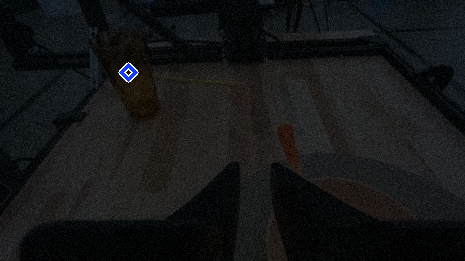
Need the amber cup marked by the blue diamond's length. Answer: close to 16.6 cm
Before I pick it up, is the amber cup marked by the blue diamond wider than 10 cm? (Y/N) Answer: N
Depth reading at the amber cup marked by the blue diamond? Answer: I'd estimate 39.6 cm.
